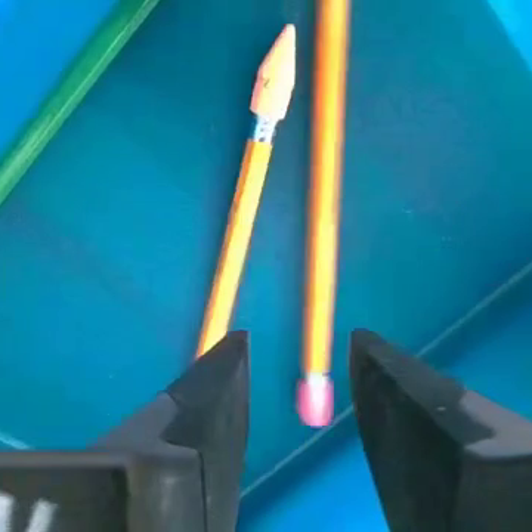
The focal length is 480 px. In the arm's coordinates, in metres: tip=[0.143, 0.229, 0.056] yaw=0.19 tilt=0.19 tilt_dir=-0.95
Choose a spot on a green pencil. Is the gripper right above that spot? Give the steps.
Green pencil: pixel (121, 28)
Spot straight below the gripper: (275, 225)
Error right in the image ~ -0.043 m
Error up in the image ~ 0.061 m
Image right, in the arm's axes = (cos(yaw), sin(yaw)) = (cos(0.19), sin(0.19)) = (0.982, 0.189)
Image up, in the arm's axes = (-sin(yaw), cos(yaw)) = (-0.189, 0.982)
Move = error right * image right + error up * image up = -0.043 * (0.982, 0.189) + 0.061 * (-0.189, 0.982) = (-0.054, 0.052) m
New position = tip + move = (0.143, 0.229) + (-0.054, 0.052) = (0.089, 0.281) m
Distance to move = sqrt((-0.054)**2 + 0.052**2) = 0.075 m
Lined up (within 0.02 m)? 0.075 >= 0.02, so no
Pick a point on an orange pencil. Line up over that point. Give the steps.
Orange pencil: pixel (275, 73)
Spot straight below the gripper: (275, 225)
Error right in the image ~ -0.002 m
Error up in the image ~ 0.050 m
Image right, in the arm's axes = (cos(yaw), sin(yaw)) = (cos(0.19), sin(0.19)) = (0.982, 0.189)
Image up, in the arm's axes = (-sin(yaw), cos(yaw)) = (-0.189, 0.982)
Move = error right * image right + error up * image up = -0.002 * (0.982, 0.189) + 0.050 * (-0.189, 0.982) = (-0.011, 0.049) m
New position = tip + move = (0.143, 0.229) + (-0.011, 0.049) = (0.132, 0.278) m
Distance to move = sqrt((-0.011)**2 + 0.049**2) = 0.050 m
Lined up before moving (within 0.02 m)? 0.050 >= 0.02, so no
